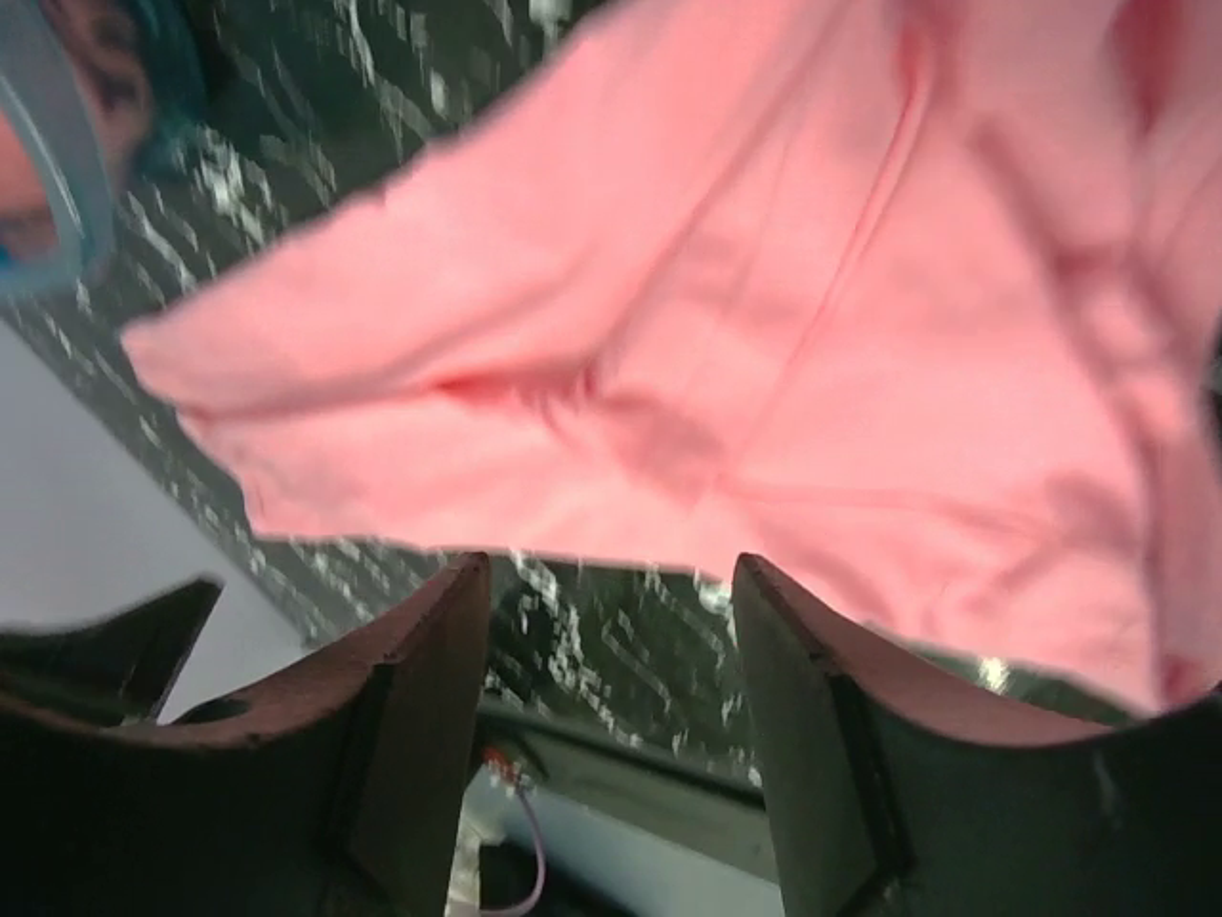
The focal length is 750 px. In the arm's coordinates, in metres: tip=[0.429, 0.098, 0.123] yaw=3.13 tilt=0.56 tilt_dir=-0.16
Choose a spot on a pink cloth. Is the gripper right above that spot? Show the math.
Pink cloth: pixel (833, 287)
Where the gripper would land: (807, 306)
Offset right in the picture ≈ 0.006 m
Offset up in the picture ≈ 0.008 m
Picture right, in the arm's axes = (cos(yaw), sin(yaw)) = (cos(3.13), sin(3.13)) = (-1.000, 0.012)
Picture up, in the arm's axes = (-sin(yaw), cos(yaw)) = (-0.012, -1.000)
Move = offset right × picture right + offset up × picture up = 0.006 × (-1.000, 0.012) + 0.008 × (-0.012, -1.000) = (-0.006, -0.008) m
New position = tip + move = (0.429, 0.098) + (-0.006, -0.008) = (0.423, 0.090) m
Distance to move = √((-0.006)² + (-0.008)²) = 0.010 m
Lined up (within 0.02 m)? 0.010 < 0.02, so yes
